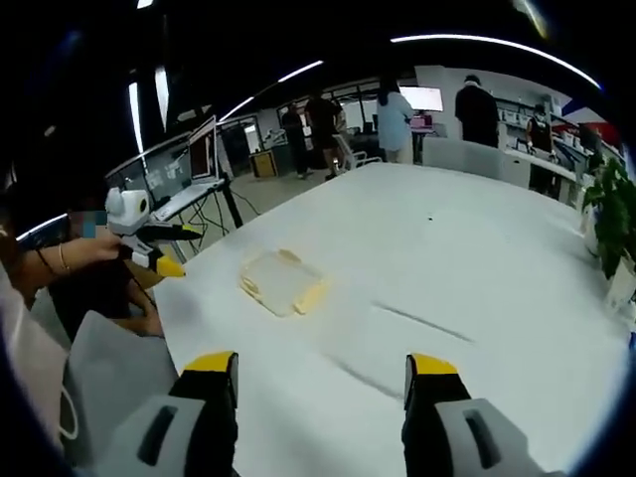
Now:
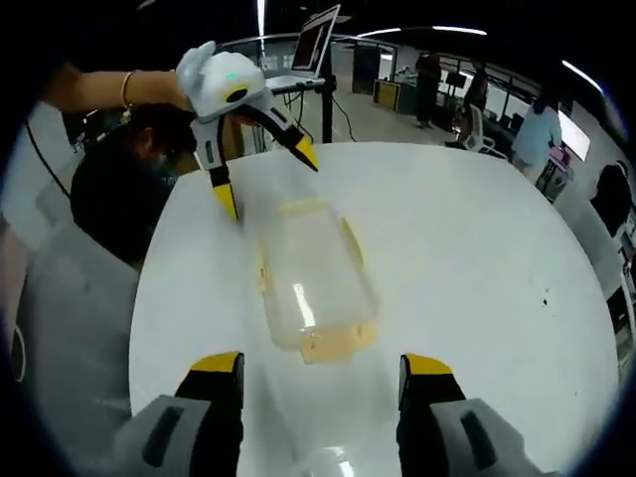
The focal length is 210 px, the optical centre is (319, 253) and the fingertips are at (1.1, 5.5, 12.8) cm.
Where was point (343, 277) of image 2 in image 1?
[296, 273]
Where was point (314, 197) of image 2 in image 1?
[259, 253]
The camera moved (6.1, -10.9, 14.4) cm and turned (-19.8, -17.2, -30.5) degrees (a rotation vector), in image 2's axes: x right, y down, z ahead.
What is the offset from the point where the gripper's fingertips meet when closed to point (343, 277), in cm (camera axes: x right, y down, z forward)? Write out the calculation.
Match in image 1: (296, 273)
Lens distortion: small
Without the rotation = (296, 273) rotated by (19.8, 17.2, 30.5) degrees = (370, 204)
Shift in y = 204 - 277 = -73 px
Pixels from centre = 204 - 253 = -49 px
Depth = (focal length × move down - pixels from centre × move ahead) / shift = (210 × (-10.9) - (-49) × 14.4) / (-73) = (-2289 - (-705.6)) / (-73) = -1583.4 / (-73) = 21.7 cm
Right of the camera = (x - centre x) × depth / focal length = (343 - 319) × 21.7 / 210 = 2.5 cm
Down from the camera = (y - centre y) × depth / focal length = (277 - 253) × 21.7 / 210 = 2.5 cm
Offset = (right, down, depth) - fingertips = (2.5, 2.5, 21.7) - (1.1, 5.5, 12.8) = (1.4, -3.0, 8.9) cm
Between the fingers? no
